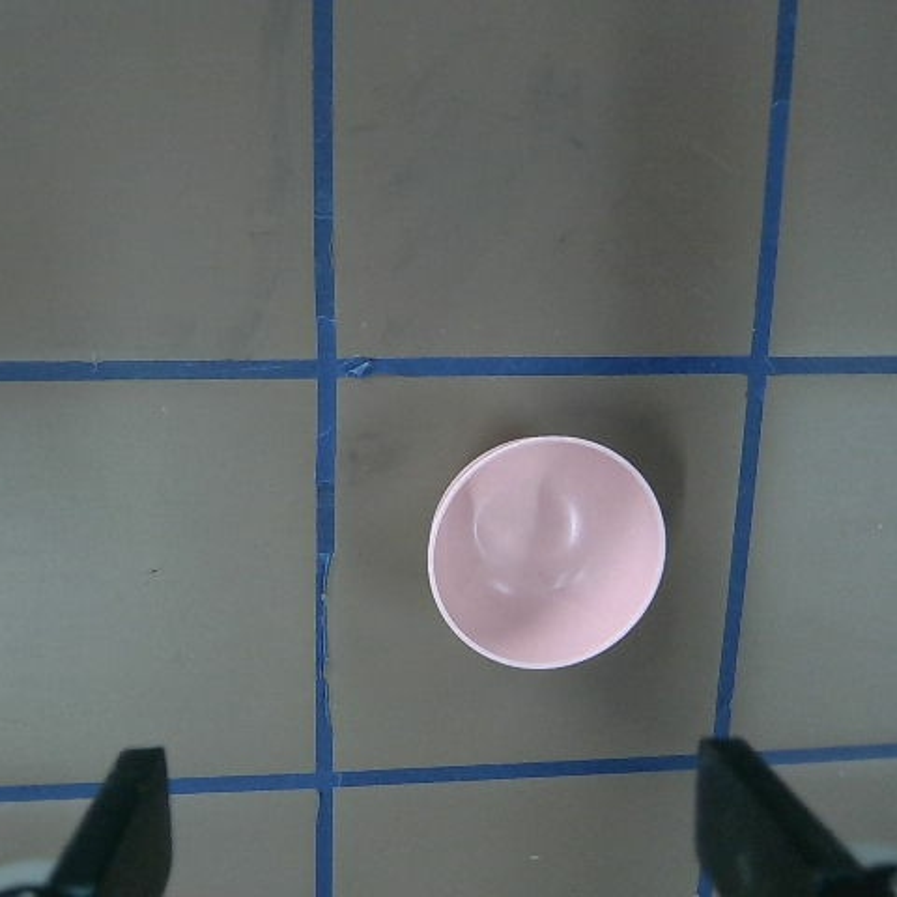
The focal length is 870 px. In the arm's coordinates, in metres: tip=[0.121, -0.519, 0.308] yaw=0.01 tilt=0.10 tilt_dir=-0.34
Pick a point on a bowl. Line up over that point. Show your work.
Bowl: pixel (548, 552)
Going straight down, the gripper lands at: (336, 482)
Gap right in the image: about 0.115 m
Gap up in the image: about -0.042 m
Image right, in the arm's axes = (cos(yaw), sin(yaw)) = (cos(0.01), sin(0.01)) = (1.000, 0.010)
Image up, in the arm's axes = (-sin(yaw), cos(yaw)) = (-0.010, 1.000)
Move = gap right * image right + gap up * image up = 0.115 * (1.000, 0.010) + (-0.042) * (-0.010, 1.000) = (0.115, -0.041) m
New position = tip + move = (0.121, -0.519) + (0.115, -0.041) = (0.236, -0.560) m
Length of the move = sqrt(0.115^2 + (-0.041)^2) = 0.122 m
Lined up before the move (within 0.02 m)? 0.122 >= 0.02, so no
